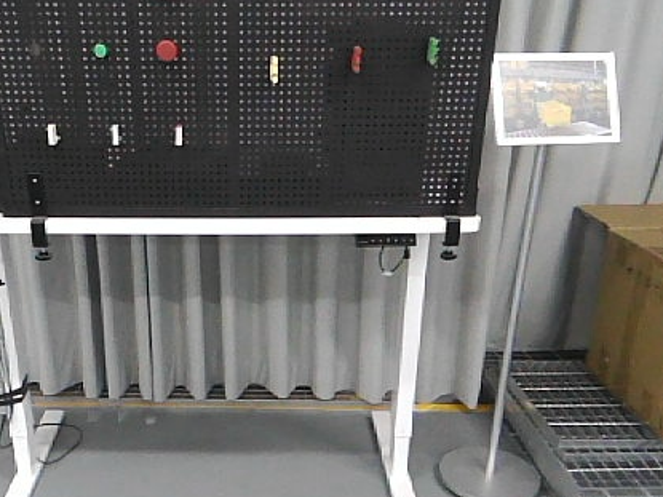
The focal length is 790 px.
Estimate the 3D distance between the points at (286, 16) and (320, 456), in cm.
133.2
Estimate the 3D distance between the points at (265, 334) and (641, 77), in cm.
130.4
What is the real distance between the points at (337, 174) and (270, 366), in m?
1.023
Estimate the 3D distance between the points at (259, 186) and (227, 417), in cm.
107.4
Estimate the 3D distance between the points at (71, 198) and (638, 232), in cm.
160.4
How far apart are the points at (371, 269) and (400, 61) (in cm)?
91.6
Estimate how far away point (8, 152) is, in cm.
161.6
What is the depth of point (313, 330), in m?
2.524
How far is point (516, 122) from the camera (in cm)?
177.6
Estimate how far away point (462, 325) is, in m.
2.516
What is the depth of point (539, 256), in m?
2.539
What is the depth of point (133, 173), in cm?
160.7
